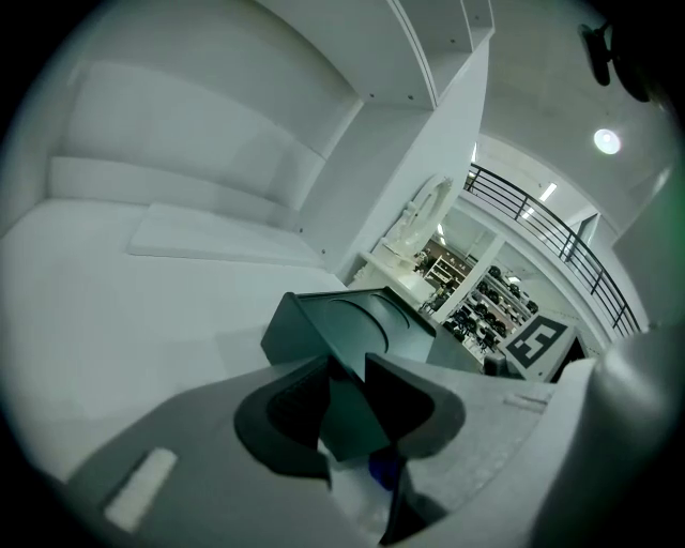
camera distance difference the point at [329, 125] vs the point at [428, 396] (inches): 13
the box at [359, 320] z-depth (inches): 7
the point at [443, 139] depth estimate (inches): 28
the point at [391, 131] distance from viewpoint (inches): 13
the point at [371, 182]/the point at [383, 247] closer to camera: point at [371, 182]
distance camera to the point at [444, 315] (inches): 120
